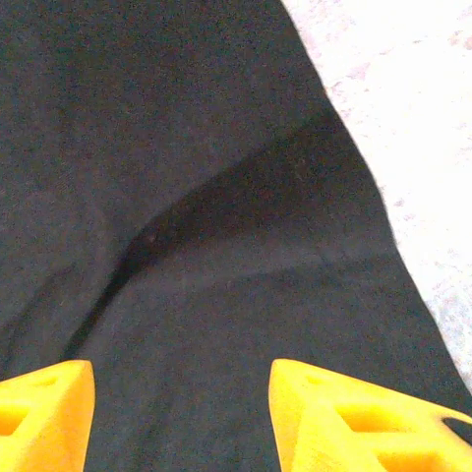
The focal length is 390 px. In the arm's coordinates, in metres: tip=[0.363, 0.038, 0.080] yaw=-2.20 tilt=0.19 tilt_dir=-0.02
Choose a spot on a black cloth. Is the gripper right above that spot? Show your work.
Black cloth: at (131, 189)
Going straight down, the gripper lands at: (198, 273)
Offset right in the image ~ -0.026 m
Offset up in the image ~ 0.034 m
Image right, in the arm's axes = (cos(yaw), sin(yaw)) = (cos(-2.20), sin(-2.20)) = (-0.589, -0.808)
Image up, in the arm's axes = (-sin(yaw), cos(yaw)) = (0.808, -0.589)
Move = offset right * image right + offset up * image up = -0.026 * (-0.589, -0.808) + 0.034 * (0.808, -0.589) = (0.043, 0.001) m
New position = tip + move = (0.363, 0.038) + (0.043, 0.001) = (0.406, 0.039) m
Distance to move = sqrt(0.043**2 + 0.001**2) = 0.043 m
Lined up (within 0.02 m)? 0.043 >= 0.02, so no
